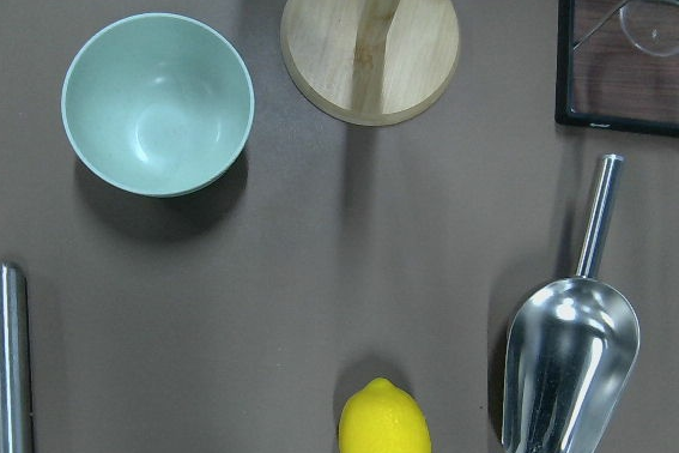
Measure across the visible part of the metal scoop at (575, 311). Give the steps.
Physical size ≈ 8.4 cm
Endpoints: (534, 294), (639, 338)
Size in pixels = sqrt((639 - 534)^2 + (338 - 294)^2) = 114 px
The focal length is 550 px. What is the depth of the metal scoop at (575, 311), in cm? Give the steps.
Depth = focal length * physical size / size in pixels = 550 * 8.4 / 114 = 40.5 cm
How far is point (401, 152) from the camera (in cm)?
45.6
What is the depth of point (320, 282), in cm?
44.0
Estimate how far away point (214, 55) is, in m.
0.411
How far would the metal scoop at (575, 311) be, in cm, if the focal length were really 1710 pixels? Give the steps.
Depth = focal length * physical size / size in pixels = 1710 * 8.4 / 114 = 126.0 cm
